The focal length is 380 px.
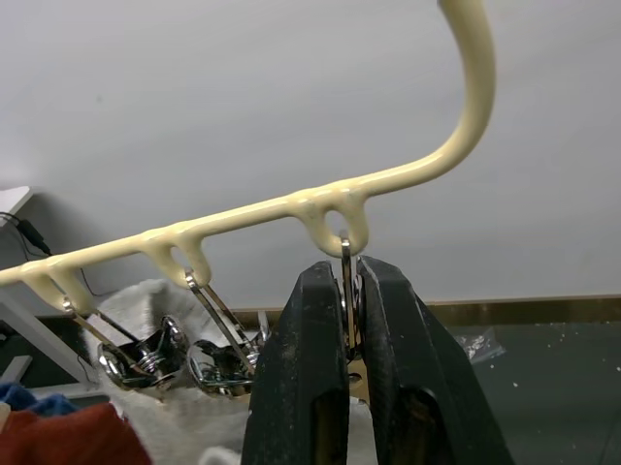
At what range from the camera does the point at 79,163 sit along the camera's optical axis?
832 mm

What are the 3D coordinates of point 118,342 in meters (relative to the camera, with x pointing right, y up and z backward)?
(-0.063, -0.036, -0.122)

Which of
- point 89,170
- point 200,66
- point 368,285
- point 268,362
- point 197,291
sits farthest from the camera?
point 89,170

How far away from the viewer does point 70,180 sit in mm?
864

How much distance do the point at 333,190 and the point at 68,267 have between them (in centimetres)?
8.9

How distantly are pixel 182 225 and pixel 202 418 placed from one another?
0.068 metres

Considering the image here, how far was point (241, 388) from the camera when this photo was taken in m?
0.112

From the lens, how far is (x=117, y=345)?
121 millimetres

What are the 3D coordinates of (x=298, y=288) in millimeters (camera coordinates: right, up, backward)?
(-3, -13, -83)

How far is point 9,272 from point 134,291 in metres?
0.040

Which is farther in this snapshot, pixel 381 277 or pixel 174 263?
pixel 174 263

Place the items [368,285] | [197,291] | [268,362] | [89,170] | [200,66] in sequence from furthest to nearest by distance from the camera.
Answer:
[89,170]
[200,66]
[197,291]
[368,285]
[268,362]

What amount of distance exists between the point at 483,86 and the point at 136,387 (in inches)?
5.13

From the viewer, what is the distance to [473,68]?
0.242 ft

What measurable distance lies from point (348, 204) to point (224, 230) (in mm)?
36

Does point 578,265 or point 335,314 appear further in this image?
point 578,265

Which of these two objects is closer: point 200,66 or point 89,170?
point 200,66

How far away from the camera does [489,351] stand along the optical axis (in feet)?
3.172

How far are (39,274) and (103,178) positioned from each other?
83.9 cm

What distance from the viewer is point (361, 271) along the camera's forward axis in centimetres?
9.3

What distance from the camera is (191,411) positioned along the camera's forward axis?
0.414 ft

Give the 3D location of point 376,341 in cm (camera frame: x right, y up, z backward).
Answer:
(1.3, -2.2, -7.5)

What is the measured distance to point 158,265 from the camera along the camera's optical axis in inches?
4.33
